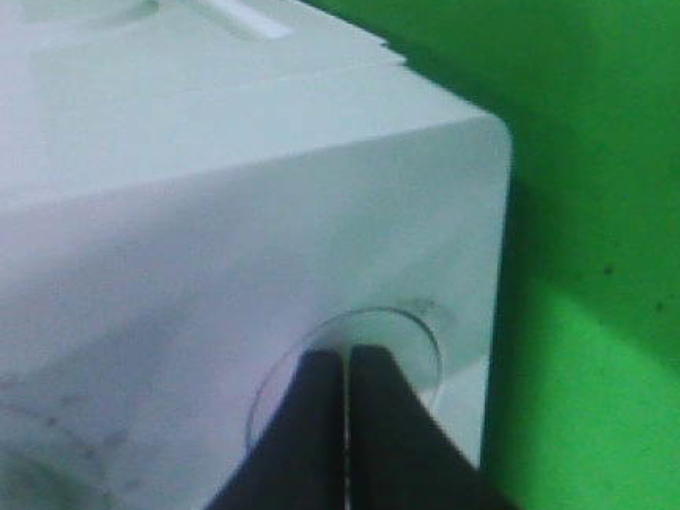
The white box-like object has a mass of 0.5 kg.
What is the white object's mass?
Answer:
The white object's mass is 0.5 kg.
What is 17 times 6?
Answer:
17 times 6 is 102.
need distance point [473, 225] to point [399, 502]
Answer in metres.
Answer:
about 0.06 metres
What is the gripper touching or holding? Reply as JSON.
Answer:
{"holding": null, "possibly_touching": "front face of a white box-like object, near a circular outline"}
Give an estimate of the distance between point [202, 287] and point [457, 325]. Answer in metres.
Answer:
about 0.05 metres
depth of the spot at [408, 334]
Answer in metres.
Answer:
about 0.13 metres
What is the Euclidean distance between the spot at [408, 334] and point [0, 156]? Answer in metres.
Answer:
about 0.07 metres
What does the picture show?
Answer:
A dark gripper points at a circular outline on the side of a white, box-like object that sits on a green surface.
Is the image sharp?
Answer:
No, it is rather blurry and low in detail.
